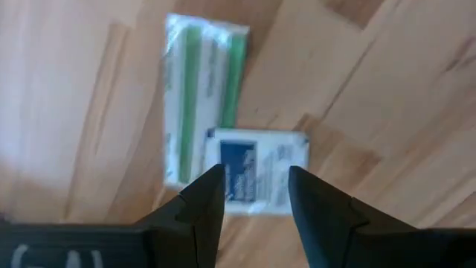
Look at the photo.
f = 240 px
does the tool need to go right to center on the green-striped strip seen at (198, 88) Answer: Nope.
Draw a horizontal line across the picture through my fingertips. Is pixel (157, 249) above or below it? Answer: Below.
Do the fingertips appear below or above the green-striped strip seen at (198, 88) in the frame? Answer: Below.
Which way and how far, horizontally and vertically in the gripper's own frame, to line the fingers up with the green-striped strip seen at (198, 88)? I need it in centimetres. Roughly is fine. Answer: Left 3 centimetres, up 4 centimetres.
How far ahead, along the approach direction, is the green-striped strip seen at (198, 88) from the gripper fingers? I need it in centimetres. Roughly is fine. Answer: 2 centimetres.
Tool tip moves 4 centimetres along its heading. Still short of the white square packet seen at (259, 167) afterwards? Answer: Nope.
